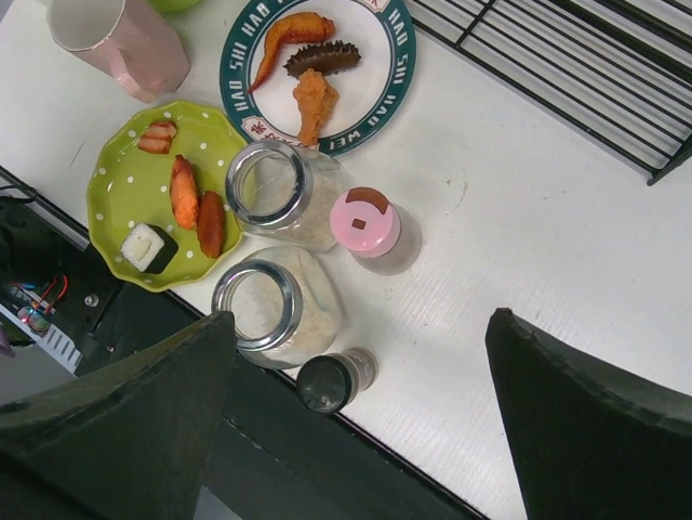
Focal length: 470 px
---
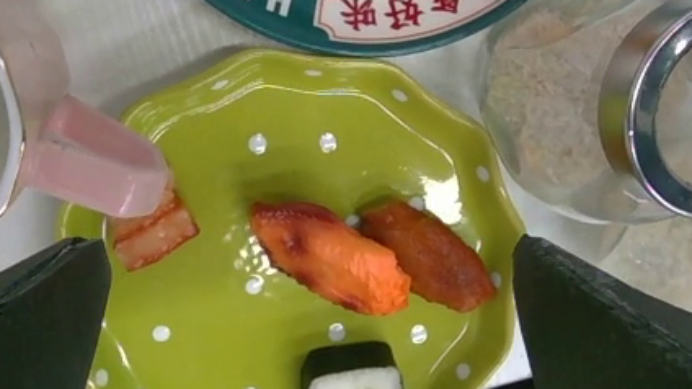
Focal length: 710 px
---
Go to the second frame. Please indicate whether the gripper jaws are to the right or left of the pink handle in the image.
right
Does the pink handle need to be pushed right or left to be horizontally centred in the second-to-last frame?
right
